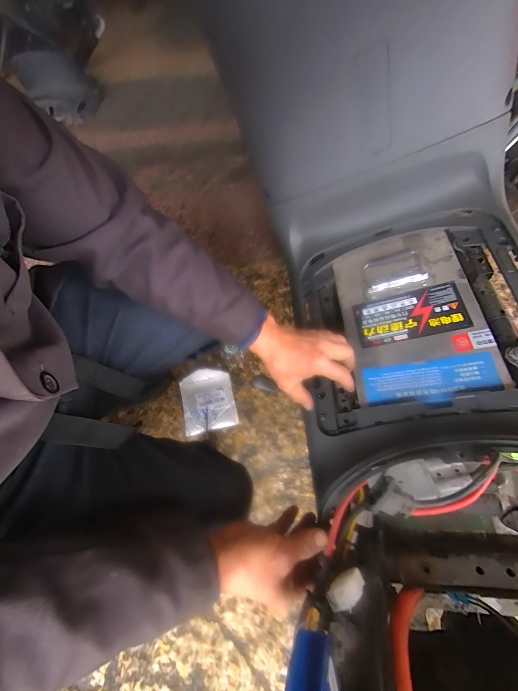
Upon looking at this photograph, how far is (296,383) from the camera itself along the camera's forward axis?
375mm

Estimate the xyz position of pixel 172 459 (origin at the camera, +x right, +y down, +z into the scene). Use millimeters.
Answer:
(-116, 153, 368)

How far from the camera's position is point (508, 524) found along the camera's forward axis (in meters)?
0.29

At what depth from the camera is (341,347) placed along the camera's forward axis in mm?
379

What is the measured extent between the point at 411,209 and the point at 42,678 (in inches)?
26.32

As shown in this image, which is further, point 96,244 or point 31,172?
point 96,244

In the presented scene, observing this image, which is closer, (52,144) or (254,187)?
(52,144)

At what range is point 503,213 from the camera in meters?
0.42

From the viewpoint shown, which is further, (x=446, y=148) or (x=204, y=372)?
(x=204, y=372)

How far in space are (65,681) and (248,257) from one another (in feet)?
2.92

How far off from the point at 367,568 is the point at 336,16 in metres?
0.61

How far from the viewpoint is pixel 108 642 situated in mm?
207

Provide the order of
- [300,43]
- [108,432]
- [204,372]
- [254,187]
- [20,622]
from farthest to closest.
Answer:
[254,187] > [204,372] > [300,43] > [108,432] > [20,622]

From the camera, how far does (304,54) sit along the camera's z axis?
1.353 ft

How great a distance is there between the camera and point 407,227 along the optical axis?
1.570ft

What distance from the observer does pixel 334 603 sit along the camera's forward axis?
0.24 m

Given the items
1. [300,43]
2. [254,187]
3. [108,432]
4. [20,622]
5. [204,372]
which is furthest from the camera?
[254,187]

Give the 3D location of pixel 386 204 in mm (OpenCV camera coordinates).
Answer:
(216, -238, 463)

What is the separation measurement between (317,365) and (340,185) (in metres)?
0.34

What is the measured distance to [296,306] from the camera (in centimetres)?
53.0

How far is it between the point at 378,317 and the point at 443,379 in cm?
12.8

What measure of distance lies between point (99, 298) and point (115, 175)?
161 millimetres

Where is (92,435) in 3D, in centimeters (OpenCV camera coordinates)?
(-19.7, 10.7, 32.6)
